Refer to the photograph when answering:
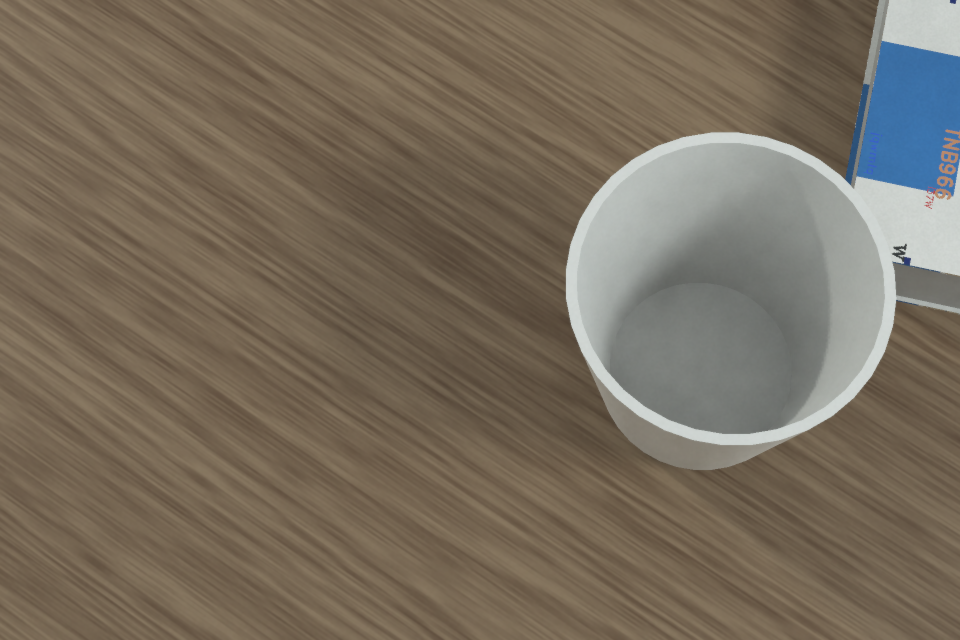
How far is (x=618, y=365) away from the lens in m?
0.599

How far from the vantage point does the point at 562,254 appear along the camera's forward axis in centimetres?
61.4

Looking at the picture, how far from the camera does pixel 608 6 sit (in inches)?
25.17

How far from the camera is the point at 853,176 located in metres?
0.616

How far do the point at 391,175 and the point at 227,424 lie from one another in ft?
0.311

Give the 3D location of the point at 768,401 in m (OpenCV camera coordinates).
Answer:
(0.087, 0.025, 0.595)

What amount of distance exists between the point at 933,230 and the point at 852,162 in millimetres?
50

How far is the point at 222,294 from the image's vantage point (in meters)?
0.611

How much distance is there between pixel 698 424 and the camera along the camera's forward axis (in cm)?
59.3

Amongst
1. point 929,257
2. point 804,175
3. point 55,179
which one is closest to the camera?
point 804,175

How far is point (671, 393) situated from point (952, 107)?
0.121 m

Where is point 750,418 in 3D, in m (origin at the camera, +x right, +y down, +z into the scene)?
(0.082, 0.030, 0.593)

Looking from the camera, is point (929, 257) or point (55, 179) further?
point (55, 179)

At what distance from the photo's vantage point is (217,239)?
616 mm

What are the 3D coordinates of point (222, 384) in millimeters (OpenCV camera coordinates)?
(-79, 20, 602)

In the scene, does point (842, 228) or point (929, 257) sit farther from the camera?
point (929, 257)

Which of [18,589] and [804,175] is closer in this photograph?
[804,175]

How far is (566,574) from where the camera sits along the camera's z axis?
1.914ft

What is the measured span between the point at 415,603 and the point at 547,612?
0.039m

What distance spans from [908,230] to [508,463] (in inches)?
5.43

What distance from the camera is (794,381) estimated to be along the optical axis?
59.3 cm

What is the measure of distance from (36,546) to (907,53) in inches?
11.91

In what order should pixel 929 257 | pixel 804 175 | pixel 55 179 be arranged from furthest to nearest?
pixel 55 179 → pixel 929 257 → pixel 804 175
